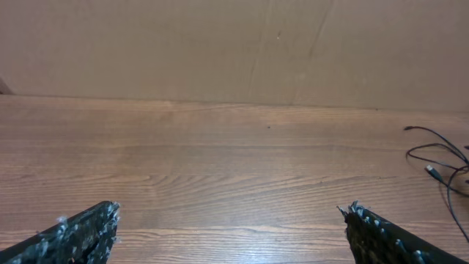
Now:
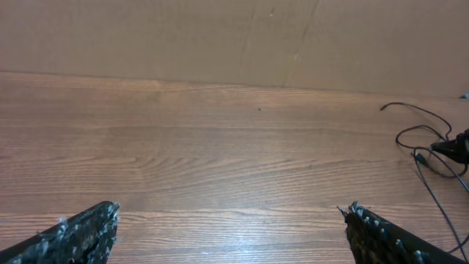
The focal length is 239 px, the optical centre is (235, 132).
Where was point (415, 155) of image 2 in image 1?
[429, 171]
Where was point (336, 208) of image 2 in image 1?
hidden
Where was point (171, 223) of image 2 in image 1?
[183, 240]
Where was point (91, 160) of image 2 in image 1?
[108, 179]
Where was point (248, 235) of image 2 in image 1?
[260, 253]
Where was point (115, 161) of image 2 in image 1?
[130, 179]
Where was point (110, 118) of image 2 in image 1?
[125, 138]
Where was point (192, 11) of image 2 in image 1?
[203, 36]
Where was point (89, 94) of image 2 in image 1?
[106, 115]
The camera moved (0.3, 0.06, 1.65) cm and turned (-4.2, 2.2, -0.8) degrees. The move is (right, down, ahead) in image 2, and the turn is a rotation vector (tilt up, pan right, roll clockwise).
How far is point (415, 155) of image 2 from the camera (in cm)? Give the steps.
Same point in image 1: (429, 171)
Lens distortion: small
Without the rotation = (429, 171) rotated by (4.2, -2.2, 0.8) degrees = (412, 155)
Shift in x = 412 - 415 = -3 px, too small to triangulate
Depth by eye: about 66.5 cm
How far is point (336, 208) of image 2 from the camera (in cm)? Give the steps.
Same point in image 1: hidden, so can't triangulate
Depth by eye: about 54.0 cm
